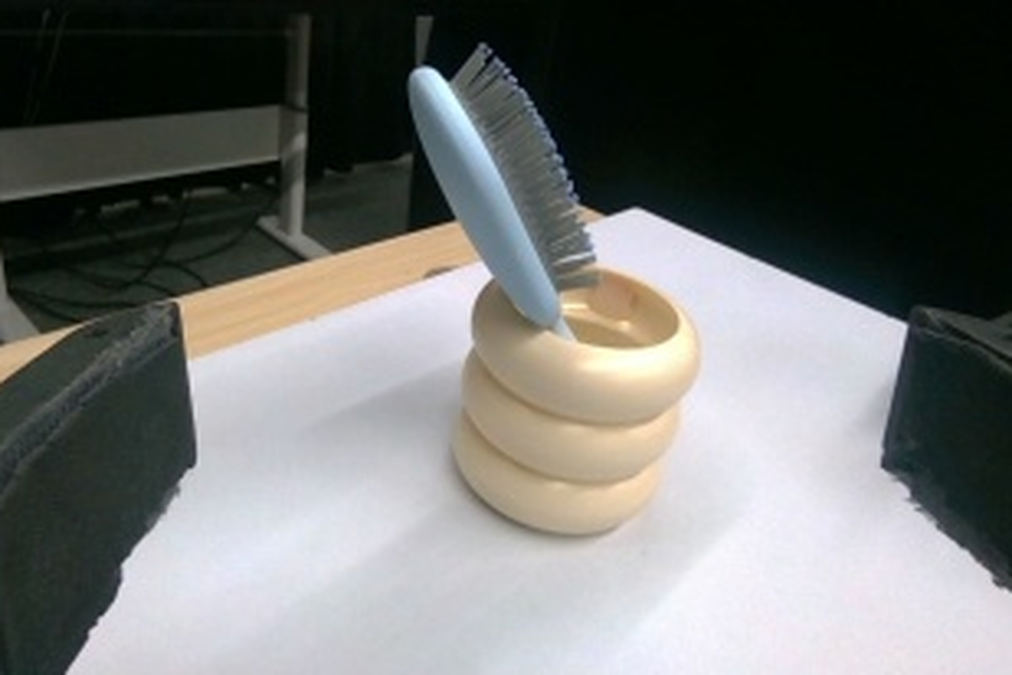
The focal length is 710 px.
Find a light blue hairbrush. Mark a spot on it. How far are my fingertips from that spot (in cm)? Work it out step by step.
Where the fingertips would meet: pixel (535, 328), depth ≈ 11.4 cm
Light blue hairbrush: pixel (483, 129), depth ≈ 24.1 cm
Forward = object depth − fingertip depth = 24.1 − 11.4 = 12.7 cm
Right of the fingertips ≈ -0.7 cm
Down from the fingertips ≈ -5.9 cm
Distance = √(forward² + right² + down²) = √(12.7² + (-0.7)² + (-5.9)²) = 14.0 cm
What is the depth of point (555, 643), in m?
0.277
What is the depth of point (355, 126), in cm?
242.8
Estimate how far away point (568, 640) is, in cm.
27.9
